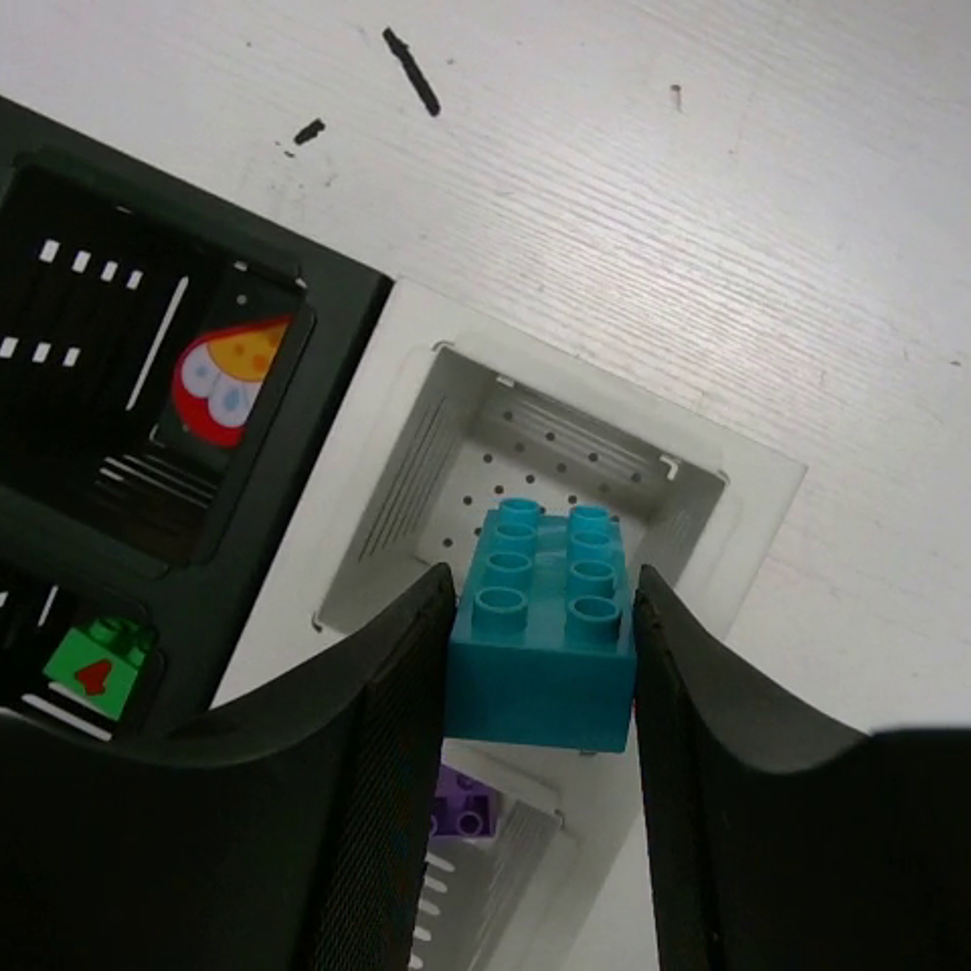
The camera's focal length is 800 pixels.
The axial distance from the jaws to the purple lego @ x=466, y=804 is one centimetre.
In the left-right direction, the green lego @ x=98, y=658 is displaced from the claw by sixteen centimetres to the left.
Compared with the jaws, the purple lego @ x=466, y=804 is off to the left.
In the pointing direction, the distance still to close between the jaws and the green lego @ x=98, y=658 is four centimetres.
